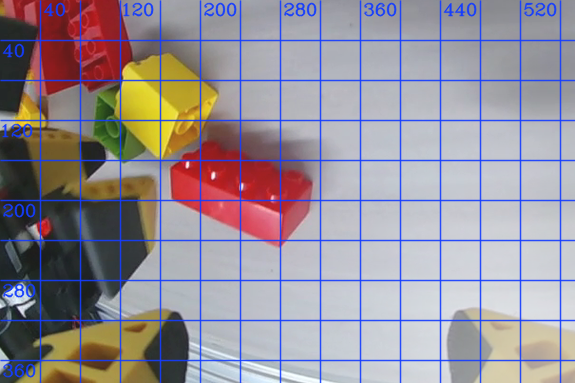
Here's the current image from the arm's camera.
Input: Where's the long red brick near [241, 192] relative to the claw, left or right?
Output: Left
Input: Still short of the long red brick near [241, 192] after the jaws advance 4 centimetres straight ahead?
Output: Yes
